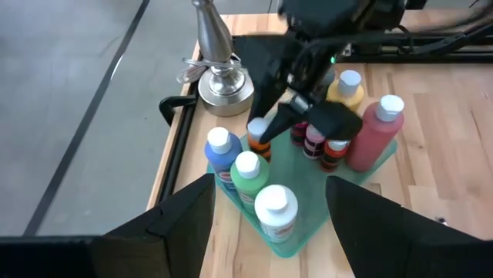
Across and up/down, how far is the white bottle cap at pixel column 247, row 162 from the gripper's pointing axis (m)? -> Left: 0.012 m, then down: 0.065 m
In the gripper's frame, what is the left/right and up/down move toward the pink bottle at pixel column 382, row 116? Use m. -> Right: 0.158 m, then down: 0.021 m
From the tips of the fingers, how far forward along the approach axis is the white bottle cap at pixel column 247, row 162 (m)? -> 0.165 m
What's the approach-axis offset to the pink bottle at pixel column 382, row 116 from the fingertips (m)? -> 0.209 m
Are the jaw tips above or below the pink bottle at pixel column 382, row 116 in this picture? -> Below
